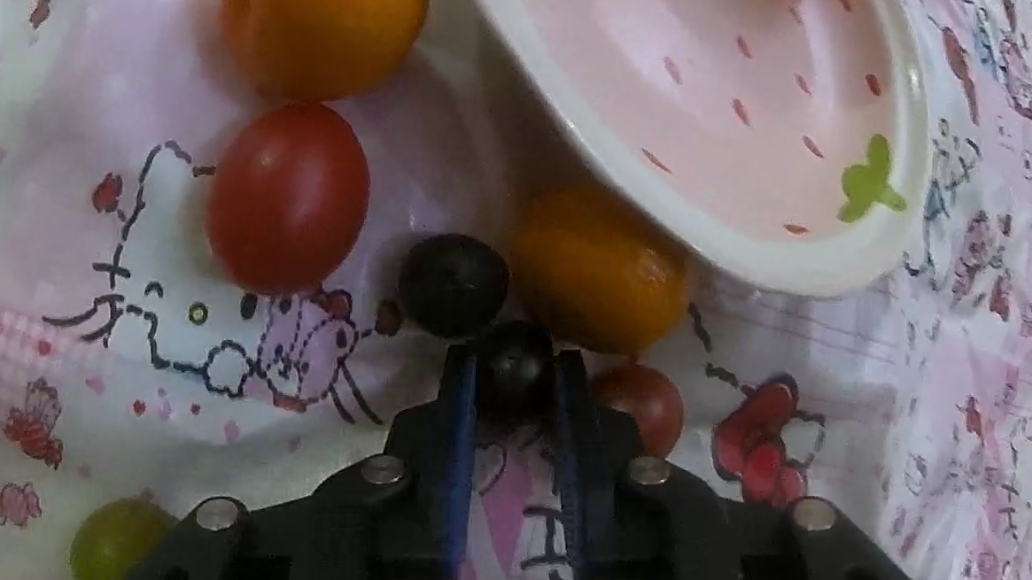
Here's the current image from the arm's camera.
Operator: 5.6 centimeters wide hole, the dark fruit at (452, 277) pass or not
Write 1 for yes and 0 for no.
Robot: 1
Operator: The dark fruit at (452, 277) vs the small red tomato at (289, 197), which is nearer the lens?
Robot: The small red tomato is the nearer one.
Operator: Depth to the green round fruit at (117, 533), please. [cm]
Robot: Somewhere near 7.5 centimeters.
Operator: How far is the dark fruit at (452, 277) away from the green round fruit at (117, 533) in cm?
Robot: About 9.2 centimeters, straight-line.
